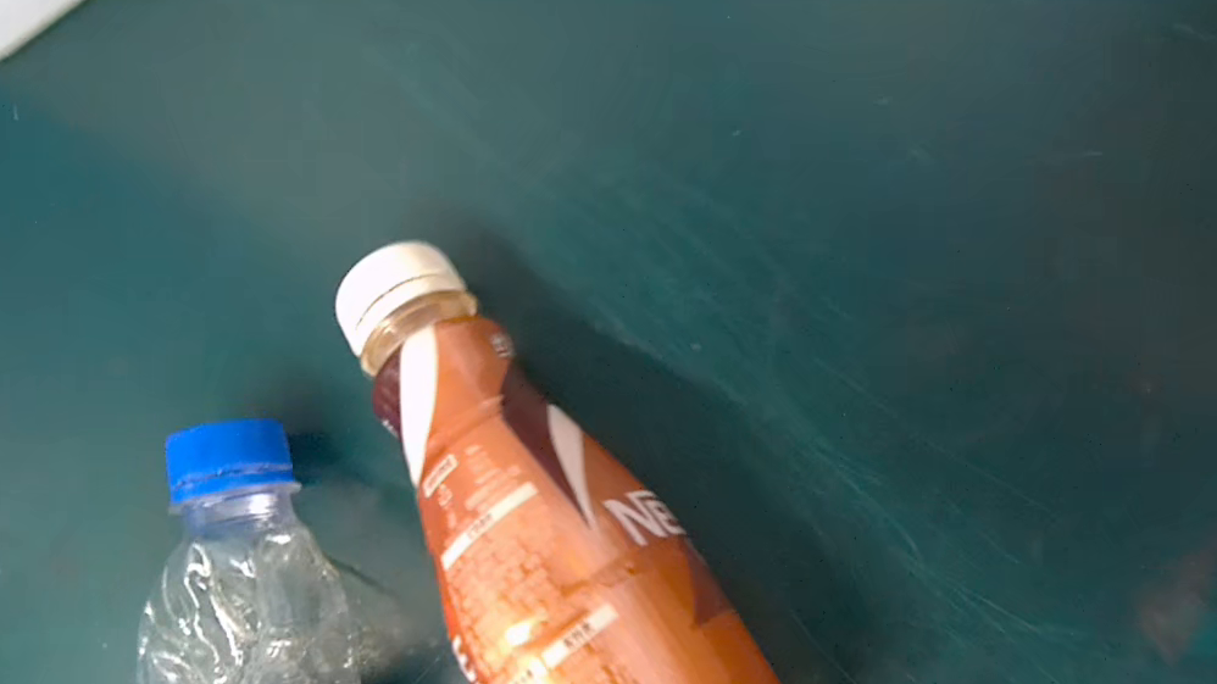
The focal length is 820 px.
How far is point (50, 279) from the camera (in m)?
0.264
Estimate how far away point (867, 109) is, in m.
0.214
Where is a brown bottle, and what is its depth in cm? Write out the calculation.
Pixel: (594, 632)
Edge pixels: (452, 645), (681, 525)
Apparent size = sqrt((681 - 452)^2 + (645 - 525)^2) = 259 px
True size: about 5.5 cm
Distance = focal length * true size / apparent size = 820 * 5.5 / 259 = 17.4 cm
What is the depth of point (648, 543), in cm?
17.4
